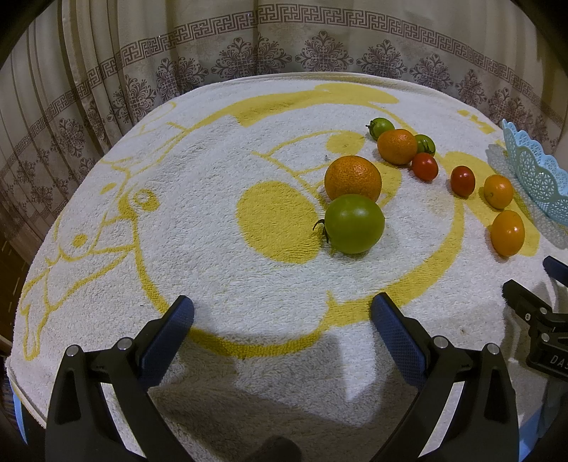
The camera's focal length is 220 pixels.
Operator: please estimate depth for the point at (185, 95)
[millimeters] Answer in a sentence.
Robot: The point at (185, 95) appears at a camera distance of 344 millimeters.
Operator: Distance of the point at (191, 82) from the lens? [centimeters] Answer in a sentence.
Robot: Along the camera's viewing axis, the point at (191, 82) is 41.6 centimeters out.
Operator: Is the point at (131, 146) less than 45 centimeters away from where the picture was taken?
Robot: Yes.
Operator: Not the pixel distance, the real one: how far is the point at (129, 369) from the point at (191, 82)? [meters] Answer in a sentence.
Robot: Measured point to point, the point at (129, 369) and the point at (191, 82) are 0.588 meters apart.
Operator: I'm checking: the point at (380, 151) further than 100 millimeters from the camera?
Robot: Yes.
